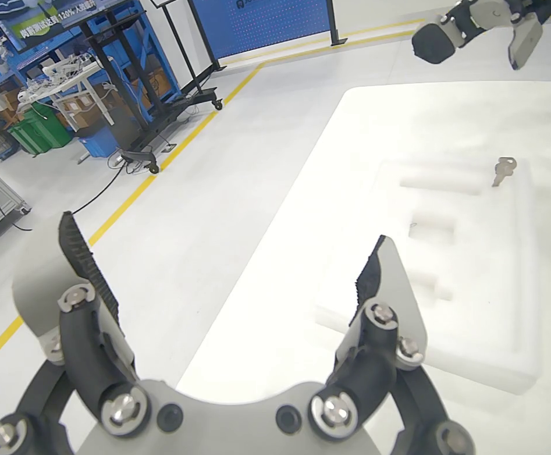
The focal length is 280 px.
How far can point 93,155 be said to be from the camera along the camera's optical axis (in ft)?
8.78

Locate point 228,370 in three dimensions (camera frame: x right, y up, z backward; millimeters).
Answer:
(-54, -169, -323)

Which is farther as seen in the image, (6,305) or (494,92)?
(6,305)

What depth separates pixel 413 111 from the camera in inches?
24.45

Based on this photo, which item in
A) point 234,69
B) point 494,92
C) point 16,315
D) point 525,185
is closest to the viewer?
point 525,185

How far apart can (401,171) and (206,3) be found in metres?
3.57

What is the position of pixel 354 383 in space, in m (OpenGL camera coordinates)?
(0.020, -0.040, -0.074)

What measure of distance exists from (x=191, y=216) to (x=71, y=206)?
1.31 metres

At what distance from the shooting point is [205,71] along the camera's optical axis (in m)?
3.30

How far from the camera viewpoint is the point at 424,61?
2.08 meters

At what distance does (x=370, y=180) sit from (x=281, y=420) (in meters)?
0.43

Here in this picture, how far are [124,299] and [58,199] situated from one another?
5.495 ft

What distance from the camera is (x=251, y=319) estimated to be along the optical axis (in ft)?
1.20

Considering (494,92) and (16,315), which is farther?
(16,315)

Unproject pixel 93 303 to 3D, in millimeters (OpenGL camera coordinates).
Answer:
(-56, -24, -78)

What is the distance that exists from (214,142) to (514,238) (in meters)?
2.03

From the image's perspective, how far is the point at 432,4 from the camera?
7.871ft

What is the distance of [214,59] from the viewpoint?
3.39 meters

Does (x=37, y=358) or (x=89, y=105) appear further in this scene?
(x=89, y=105)

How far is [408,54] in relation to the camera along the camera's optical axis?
2.24 m

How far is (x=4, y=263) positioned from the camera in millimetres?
1745

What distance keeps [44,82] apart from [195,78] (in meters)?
1.49

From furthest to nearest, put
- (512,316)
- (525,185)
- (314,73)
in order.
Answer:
(314,73) > (525,185) > (512,316)
